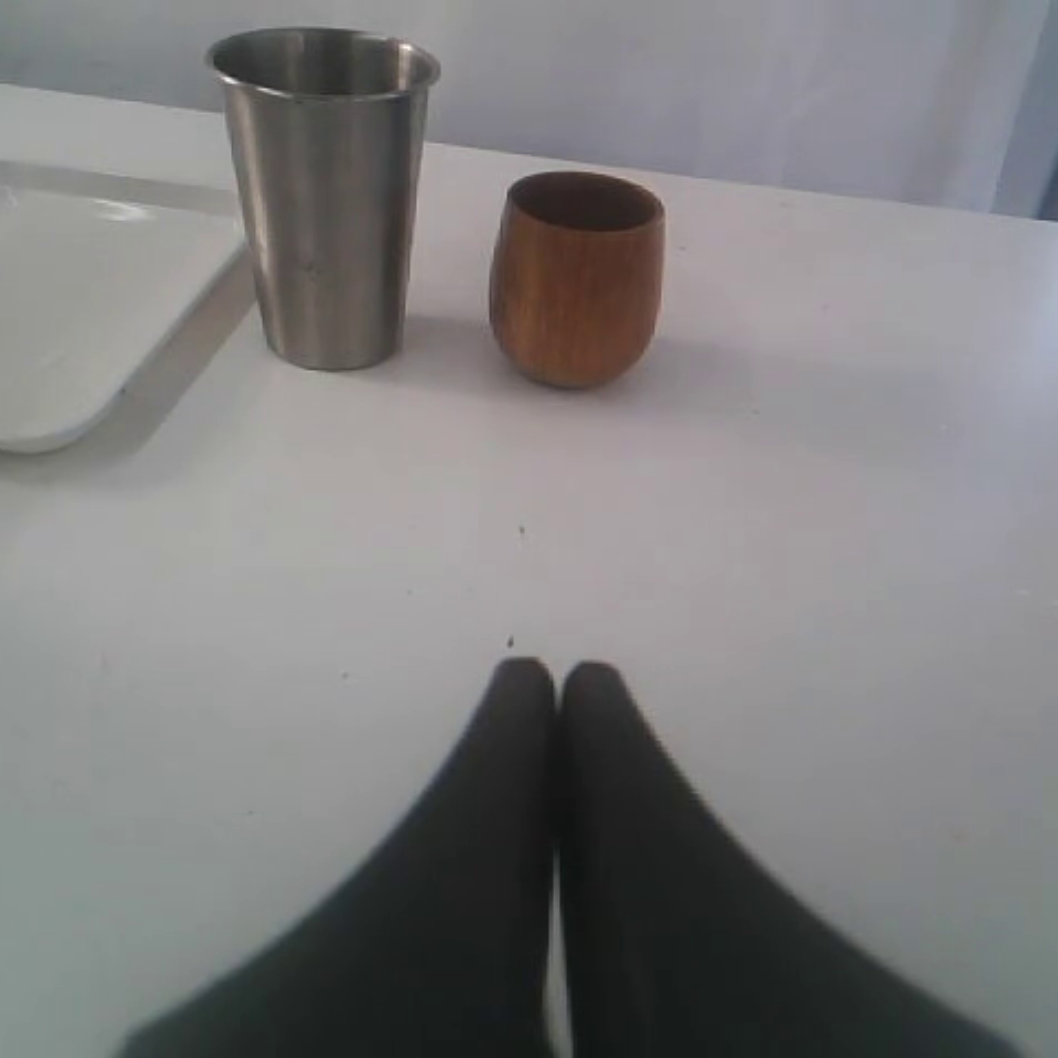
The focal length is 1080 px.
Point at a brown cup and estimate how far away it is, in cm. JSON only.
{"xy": [576, 276], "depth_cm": 44.6}
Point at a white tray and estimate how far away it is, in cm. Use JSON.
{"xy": [12, 287], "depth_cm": 52.2}
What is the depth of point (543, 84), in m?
0.737
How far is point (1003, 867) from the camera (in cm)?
30.5
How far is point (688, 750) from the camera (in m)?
0.328
